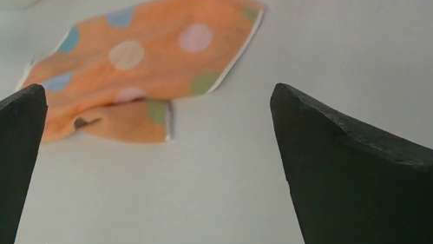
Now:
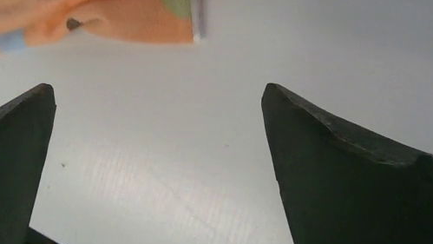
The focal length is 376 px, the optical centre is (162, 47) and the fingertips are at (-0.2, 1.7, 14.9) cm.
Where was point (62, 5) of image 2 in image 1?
[73, 110]
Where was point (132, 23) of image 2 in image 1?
[123, 124]
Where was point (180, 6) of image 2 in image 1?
[157, 115]
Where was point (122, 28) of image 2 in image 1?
[116, 127]
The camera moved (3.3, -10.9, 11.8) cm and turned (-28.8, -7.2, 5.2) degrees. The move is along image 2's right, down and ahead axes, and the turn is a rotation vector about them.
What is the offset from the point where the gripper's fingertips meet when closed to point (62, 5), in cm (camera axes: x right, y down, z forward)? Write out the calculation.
In image 1: (73, 110)
Lens distortion: small
With the camera's turn undone = (73, 110) rotated by (28.8, 7.2, -5.2) degrees = (117, -78)
Disparity in y = -78 - 5 = -83 px
Pixels from centre = -78 - 47 = -125 px
Depth = (focal length * move down - pixels from centre * move ahead) / disparity = (376 * (-10.9) - (-125) * 11.8) / (-83) = (-4098.4 - (-1475)) / (-83) = -2623.4 / (-83) = 31.6 cm
Right of the camera = (x - centre x) * depth / focal length = (62 - 162) * 31.6 / 376 = -8.4 cm
Down from the camera = (y - centre y) * depth / focal length = (5 - 47) * 31.6 / 376 = -3.5 cm
From the fingertips = (right, down, depth) - fingertips = (-8.4, -3.5, 31.6) - (-0.2, 1.7, 14.9) = (-8.2, -5.2, 16.7) cm
Would the fingertips close on that exact spot? no
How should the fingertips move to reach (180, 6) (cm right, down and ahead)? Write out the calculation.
In image 1: (157, 115)
Lens distortion: small
With the camera's turn undone = (157, 115) rotated by (28.8, 7.2, -5.2) degrees = (204, -81)
Disparity in y = -81 - 6 = -87 px
Pixels from centre = -81 - 47 = -128 px
Depth = (focal length * move down - pixels from centre * move ahead) / disparity = (376 * (-10.9) - (-128) * 11.8) / (-87) = (-4098.4 - (-1510.4)) / (-87) = -2588 / (-87) = 29.7 cm
Right of the camera = (x - centre x) * depth / focal length = (180 - 162) * 29.7 / 376 = 1.4 cm
Down from the camera = (y - centre y) * depth / focal length = (6 - 47) * 29.7 / 376 = -3.2 cm
From the fingertips = (right, down, depth) - fingertips = (1.4, -3.2, 29.7) - (-0.2, 1.7, 14.9) = (1.6, -4.9, 14.8) cm
Would the fingertips close on that exact spot? no
